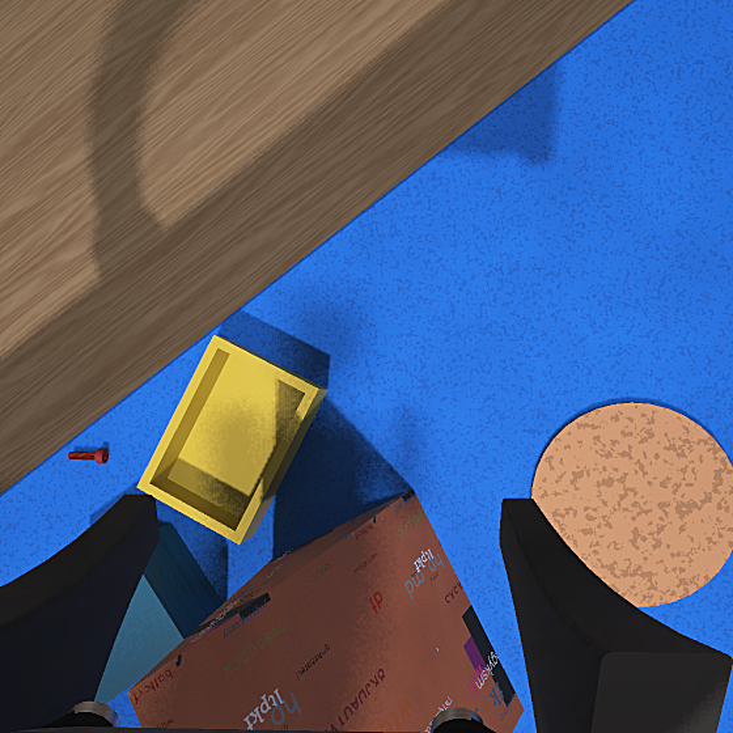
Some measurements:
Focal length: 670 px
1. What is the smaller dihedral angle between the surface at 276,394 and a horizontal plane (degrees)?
0°
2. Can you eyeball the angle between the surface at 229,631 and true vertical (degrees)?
27°
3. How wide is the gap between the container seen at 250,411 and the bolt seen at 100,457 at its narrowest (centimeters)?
3 cm
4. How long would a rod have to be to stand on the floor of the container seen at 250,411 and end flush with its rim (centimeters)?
2 cm
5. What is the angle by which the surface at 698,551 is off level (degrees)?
0°
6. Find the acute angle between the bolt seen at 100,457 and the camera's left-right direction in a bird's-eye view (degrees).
1°
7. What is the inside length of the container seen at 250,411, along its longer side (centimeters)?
7 cm
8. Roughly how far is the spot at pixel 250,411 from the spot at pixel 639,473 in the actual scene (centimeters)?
18 cm
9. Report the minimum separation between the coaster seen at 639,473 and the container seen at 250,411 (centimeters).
10 cm
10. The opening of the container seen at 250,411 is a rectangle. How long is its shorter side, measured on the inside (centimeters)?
5 cm
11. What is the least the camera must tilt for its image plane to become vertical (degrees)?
83°
